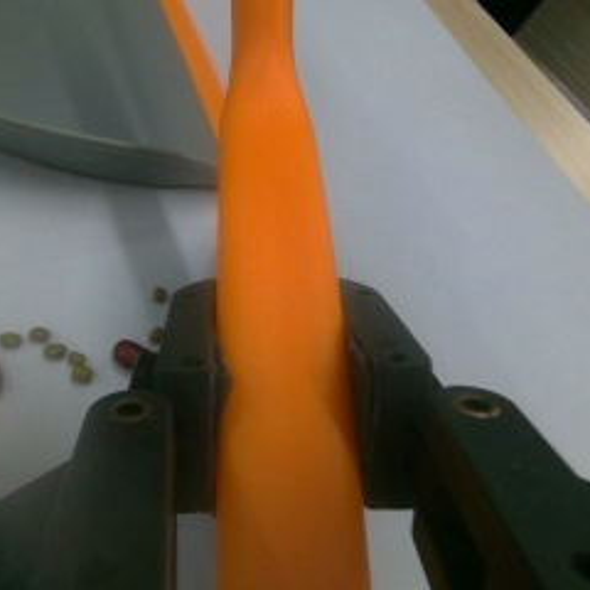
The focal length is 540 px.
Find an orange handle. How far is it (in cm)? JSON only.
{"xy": [288, 502], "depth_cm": 7.4}
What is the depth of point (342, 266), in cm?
19.4
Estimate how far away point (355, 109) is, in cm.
25.3
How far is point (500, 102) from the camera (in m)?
0.291
